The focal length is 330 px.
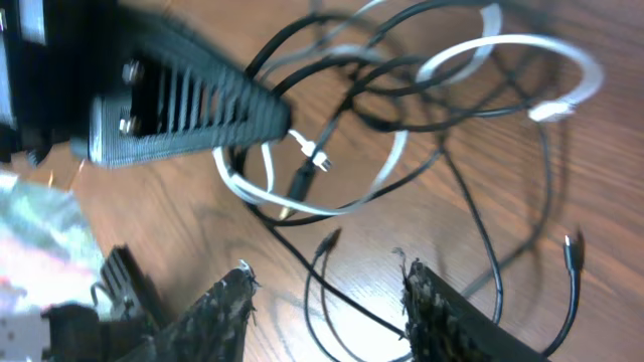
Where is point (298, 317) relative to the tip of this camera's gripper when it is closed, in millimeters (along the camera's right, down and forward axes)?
(-25, 132, 300)

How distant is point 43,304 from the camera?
96.7 centimetres

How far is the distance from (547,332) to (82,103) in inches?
13.89

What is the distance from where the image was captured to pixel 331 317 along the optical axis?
37.3 centimetres

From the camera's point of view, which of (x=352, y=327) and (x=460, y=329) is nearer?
(x=460, y=329)

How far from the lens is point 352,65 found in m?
0.45

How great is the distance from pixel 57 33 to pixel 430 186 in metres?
0.32

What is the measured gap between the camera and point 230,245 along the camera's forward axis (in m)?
0.49

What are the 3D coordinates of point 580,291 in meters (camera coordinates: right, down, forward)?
(0.213, 0.091, 0.263)

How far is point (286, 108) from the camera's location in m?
0.14

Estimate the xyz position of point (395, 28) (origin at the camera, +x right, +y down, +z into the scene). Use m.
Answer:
(0.101, -0.198, 0.426)

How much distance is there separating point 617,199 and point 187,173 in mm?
582

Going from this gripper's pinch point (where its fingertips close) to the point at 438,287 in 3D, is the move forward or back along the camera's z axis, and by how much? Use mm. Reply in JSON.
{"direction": "back", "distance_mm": 19}

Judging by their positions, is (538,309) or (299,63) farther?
(299,63)

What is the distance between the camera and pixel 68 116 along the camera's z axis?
0.13 metres

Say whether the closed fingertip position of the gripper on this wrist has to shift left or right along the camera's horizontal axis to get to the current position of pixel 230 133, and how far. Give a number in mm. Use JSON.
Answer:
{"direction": "left", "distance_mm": 37}

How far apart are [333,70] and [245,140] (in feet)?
1.18

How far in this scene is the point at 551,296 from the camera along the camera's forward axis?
27.2cm

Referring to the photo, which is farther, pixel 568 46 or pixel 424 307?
pixel 568 46

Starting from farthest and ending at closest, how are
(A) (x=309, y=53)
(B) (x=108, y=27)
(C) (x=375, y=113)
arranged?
(A) (x=309, y=53), (C) (x=375, y=113), (B) (x=108, y=27)

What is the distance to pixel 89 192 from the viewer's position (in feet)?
2.57

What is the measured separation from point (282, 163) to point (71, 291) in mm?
970

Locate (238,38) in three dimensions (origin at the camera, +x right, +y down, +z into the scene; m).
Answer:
(-0.151, -0.265, 0.612)

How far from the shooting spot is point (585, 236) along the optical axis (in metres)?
0.27

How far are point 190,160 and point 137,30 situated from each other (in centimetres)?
50.5

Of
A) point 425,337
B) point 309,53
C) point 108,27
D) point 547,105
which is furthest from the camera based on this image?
point 309,53

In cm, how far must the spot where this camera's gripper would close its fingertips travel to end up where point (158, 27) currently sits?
11.2
